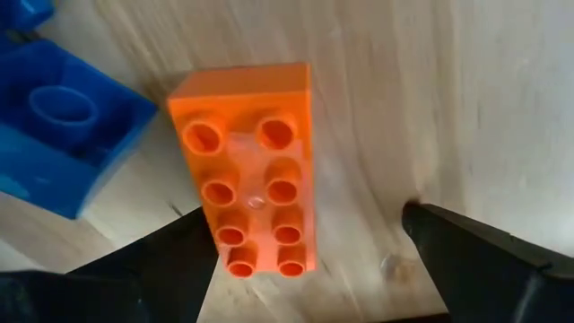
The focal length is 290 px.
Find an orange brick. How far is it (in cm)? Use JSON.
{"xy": [239, 108], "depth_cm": 6.7}
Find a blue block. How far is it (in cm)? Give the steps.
Position in the image: (56, 128)
Opposite edges: (11, 194), (88, 65)
Size in pixels = √((88 - 11)² + (194 - 65)²) = 150 px
True size ≈ 3.5 cm
Distance from the camera = focal length × true size / size in pixels = 290 × 3.5 / 150 = 6.8 cm
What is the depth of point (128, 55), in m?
0.081
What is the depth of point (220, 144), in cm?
6.9
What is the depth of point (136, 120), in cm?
7.9
